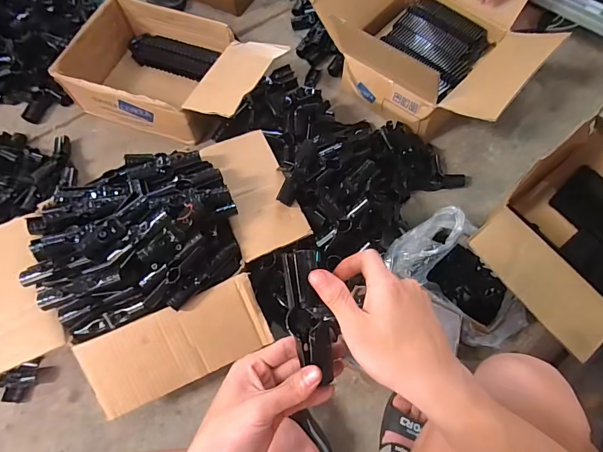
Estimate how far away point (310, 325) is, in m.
0.338
